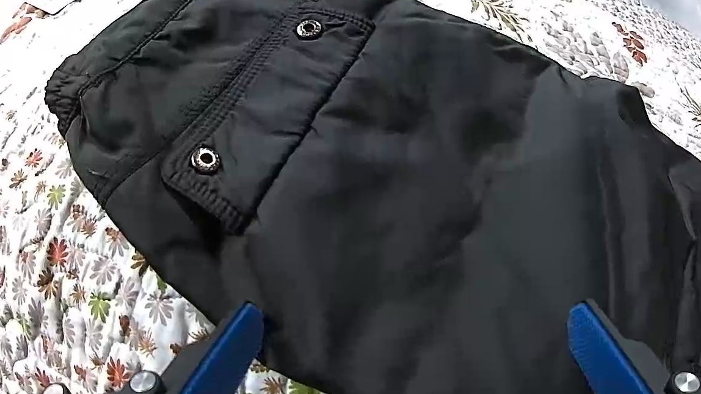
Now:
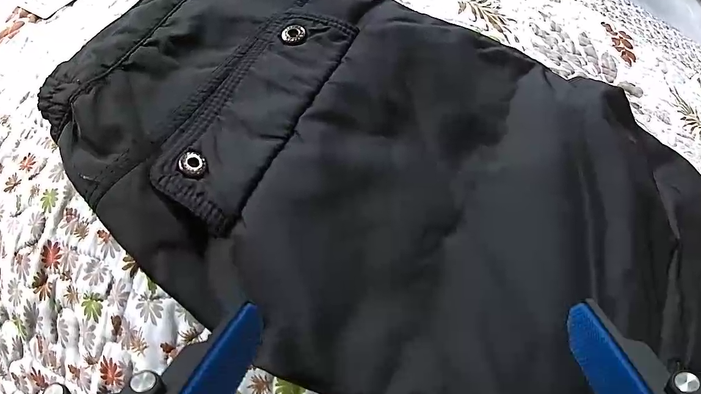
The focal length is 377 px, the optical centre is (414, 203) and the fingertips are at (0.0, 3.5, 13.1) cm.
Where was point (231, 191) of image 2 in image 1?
[246, 188]
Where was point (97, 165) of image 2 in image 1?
[106, 161]
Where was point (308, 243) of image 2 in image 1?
[323, 242]
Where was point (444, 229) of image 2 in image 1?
[463, 228]
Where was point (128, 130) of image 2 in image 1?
[138, 125]
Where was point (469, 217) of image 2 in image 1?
[487, 215]
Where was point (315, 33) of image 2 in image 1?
[331, 28]
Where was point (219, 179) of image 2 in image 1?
[233, 176]
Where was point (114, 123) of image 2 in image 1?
[124, 117]
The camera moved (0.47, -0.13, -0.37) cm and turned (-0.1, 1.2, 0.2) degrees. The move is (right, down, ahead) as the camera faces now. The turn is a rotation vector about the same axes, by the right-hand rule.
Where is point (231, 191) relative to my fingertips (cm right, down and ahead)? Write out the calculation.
Same point in image 1: (246, 188)
Lens distortion: too large to triangulate
Estimated depth ≈ 14.1 cm
Right of the camera ≈ -7.4 cm
Down from the camera ≈ -0.5 cm
Offset = (right, down, depth) - fingertips = (-7.4, -0.5, 14.1) - (0.0, 3.5, 13.1) = (-7.4, -4.0, 1.0) cm
Is that point where the fingertips would close? no
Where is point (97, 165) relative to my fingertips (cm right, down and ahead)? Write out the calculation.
Same point in image 1: (106, 161)
Lens distortion: too large to triangulate
Estimated depth ≈ 11.2 cm
Right of the camera ≈ -12.8 cm
Down from the camera ≈ -1.5 cm
Offset = (right, down, depth) - fingertips = (-12.8, -1.5, 11.2) - (0.0, 3.5, 13.1) = (-12.8, -5.0, -1.9) cm
Is that point where the fingertips would close? no
